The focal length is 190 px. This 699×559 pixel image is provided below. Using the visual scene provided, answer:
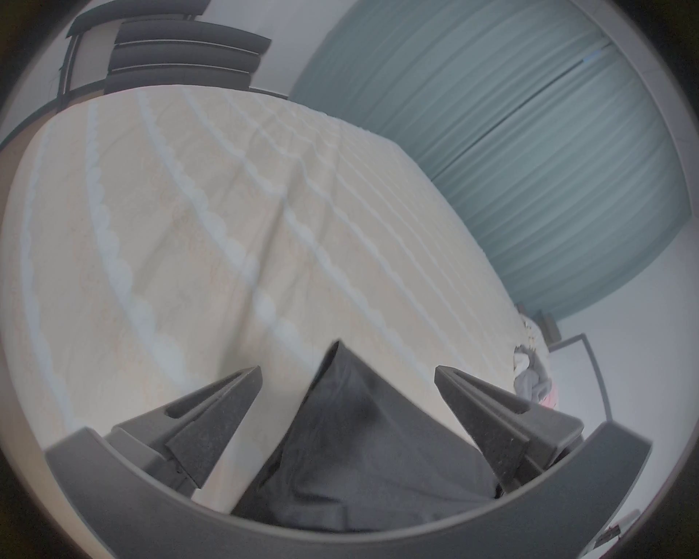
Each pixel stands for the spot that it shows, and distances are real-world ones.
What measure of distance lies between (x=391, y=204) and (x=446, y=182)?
3.961ft

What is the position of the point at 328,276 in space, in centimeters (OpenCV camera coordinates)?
(-1.9, -0.2, 17.8)

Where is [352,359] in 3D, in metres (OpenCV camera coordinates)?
(0.003, 0.065, 0.147)

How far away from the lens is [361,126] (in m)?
1.347

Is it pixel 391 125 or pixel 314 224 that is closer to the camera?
pixel 314 224

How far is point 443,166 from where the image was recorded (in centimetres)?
118.3

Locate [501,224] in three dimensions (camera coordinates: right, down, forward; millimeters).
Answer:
(1144, -409, 1140)

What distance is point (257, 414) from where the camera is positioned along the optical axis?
9.2cm

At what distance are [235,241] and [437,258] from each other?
0.379 meters

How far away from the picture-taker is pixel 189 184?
12.6 cm

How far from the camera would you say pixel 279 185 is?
0.623ft

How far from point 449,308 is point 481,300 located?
0.893ft

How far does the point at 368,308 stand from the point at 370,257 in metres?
0.072

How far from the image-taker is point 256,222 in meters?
0.152

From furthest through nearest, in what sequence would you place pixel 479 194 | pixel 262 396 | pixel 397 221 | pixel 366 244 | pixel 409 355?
pixel 479 194
pixel 397 221
pixel 366 244
pixel 409 355
pixel 262 396

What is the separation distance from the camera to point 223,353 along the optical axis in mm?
97

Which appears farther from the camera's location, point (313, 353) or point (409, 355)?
point (409, 355)

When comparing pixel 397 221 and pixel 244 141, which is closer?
pixel 244 141

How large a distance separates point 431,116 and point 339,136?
3.970 ft

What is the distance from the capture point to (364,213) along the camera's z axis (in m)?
0.282

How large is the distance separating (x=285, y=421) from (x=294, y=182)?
9.31 inches

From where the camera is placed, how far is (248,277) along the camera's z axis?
128 millimetres

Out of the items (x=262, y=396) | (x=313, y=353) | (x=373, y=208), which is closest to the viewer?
(x=262, y=396)
